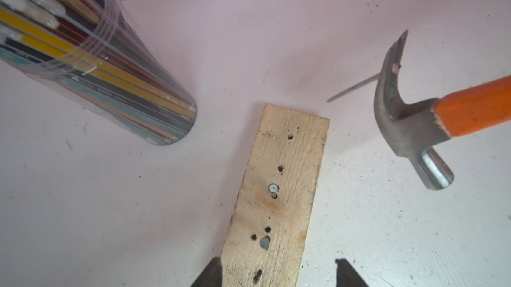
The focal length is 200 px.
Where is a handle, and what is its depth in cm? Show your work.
Position in the image: (491, 103)
Edges: (496, 80), (510, 120)
Apparent size = √((510 - 496)² + (120 - 80)²) = 42 px
True size ≈ 2.3 cm
Distance = focal length · true size / apparent size = 200 · 2.3 / 42 = 11.0 cm
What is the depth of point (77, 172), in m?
0.26
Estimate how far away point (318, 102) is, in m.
0.28
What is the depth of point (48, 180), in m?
0.26
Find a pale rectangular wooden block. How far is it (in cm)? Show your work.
Position in the image: (292, 132)
Edges: (235, 205), (308, 221)
Apparent size = √((308 - 235)² + (221 - 205)²) = 75 px
True size ≈ 7.8 cm
Distance = focal length · true size / apparent size = 200 · 7.8 / 75 = 20.8 cm
